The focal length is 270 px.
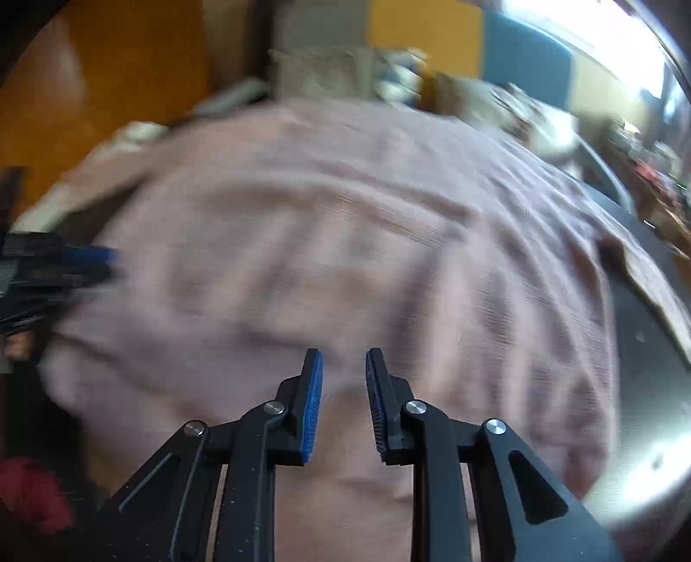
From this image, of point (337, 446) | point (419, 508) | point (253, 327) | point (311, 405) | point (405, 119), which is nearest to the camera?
point (419, 508)

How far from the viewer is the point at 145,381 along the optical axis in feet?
0.436

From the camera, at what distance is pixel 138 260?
0.619ft

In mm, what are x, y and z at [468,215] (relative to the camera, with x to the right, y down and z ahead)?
(115, -67, 212)

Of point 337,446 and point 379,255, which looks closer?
point 337,446

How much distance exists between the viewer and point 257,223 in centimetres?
20.2

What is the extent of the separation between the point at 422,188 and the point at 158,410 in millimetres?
276

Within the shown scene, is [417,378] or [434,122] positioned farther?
[434,122]

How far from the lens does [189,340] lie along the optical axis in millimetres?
152

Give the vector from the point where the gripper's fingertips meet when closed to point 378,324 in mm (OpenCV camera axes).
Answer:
(23, -16, 32)

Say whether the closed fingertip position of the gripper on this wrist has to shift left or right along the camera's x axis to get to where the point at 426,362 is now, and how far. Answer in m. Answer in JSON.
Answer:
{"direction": "right", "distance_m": 0.050}

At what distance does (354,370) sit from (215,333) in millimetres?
90

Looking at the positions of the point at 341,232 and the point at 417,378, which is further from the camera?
the point at 341,232

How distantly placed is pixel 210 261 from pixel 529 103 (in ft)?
2.976

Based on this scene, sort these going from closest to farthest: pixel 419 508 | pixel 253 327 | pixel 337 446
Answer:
pixel 419 508 → pixel 337 446 → pixel 253 327

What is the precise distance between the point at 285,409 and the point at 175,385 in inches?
3.78

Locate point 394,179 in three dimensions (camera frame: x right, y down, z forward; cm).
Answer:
(5.2, -10.6, 23.5)

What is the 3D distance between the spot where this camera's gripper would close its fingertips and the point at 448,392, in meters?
0.068

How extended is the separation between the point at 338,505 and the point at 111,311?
8.63 inches

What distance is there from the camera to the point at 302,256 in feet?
0.595

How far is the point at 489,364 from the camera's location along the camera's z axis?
0.151 metres

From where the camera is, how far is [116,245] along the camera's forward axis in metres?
0.201

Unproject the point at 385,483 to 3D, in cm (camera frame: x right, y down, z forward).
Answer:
(2.5, 10.7, 11.7)

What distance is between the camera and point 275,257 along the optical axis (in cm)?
18.3

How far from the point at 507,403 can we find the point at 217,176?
0.331 m

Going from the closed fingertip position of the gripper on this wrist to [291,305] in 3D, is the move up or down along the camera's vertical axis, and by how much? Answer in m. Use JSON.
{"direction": "up", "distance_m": 0.027}

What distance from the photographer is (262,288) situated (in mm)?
171
